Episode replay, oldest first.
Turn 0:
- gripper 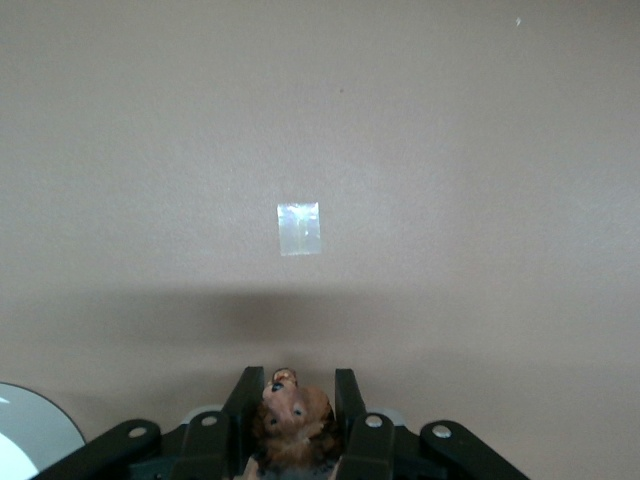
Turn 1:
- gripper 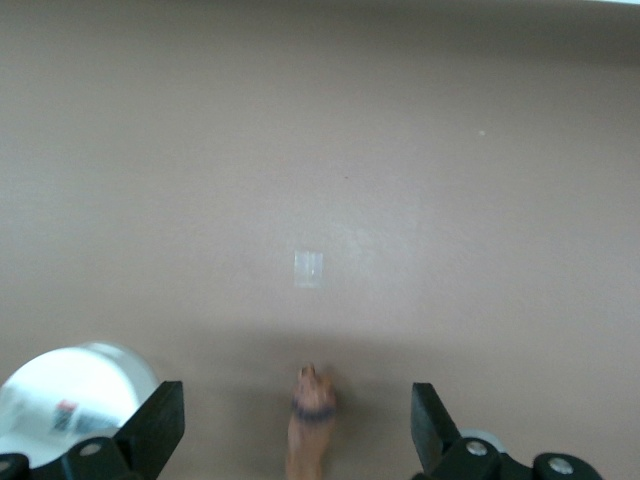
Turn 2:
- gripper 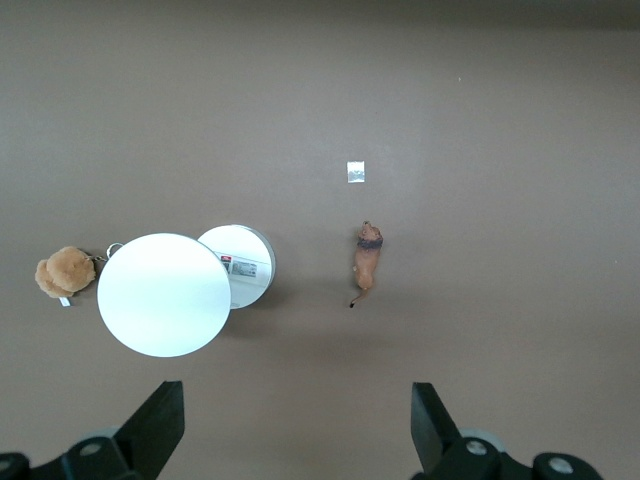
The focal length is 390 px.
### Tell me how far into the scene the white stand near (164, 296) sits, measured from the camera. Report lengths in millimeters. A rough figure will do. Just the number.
354

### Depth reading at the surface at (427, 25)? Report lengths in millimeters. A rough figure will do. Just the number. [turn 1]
352

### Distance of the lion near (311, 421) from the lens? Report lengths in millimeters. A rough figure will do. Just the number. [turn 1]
279

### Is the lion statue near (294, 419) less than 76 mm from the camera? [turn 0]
no

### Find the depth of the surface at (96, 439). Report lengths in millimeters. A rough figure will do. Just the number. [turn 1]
108

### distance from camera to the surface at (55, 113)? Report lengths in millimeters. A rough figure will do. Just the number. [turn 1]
359

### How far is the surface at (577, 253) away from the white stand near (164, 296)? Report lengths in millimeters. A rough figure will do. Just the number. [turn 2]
557

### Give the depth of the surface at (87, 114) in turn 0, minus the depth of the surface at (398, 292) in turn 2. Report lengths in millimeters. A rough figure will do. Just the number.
-357

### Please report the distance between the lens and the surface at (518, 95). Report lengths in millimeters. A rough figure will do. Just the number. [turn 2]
543

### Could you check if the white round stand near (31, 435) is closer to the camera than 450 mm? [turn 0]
yes

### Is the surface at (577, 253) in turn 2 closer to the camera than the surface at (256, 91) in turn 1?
no

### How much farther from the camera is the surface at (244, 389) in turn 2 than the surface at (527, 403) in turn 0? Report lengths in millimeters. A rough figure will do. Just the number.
345

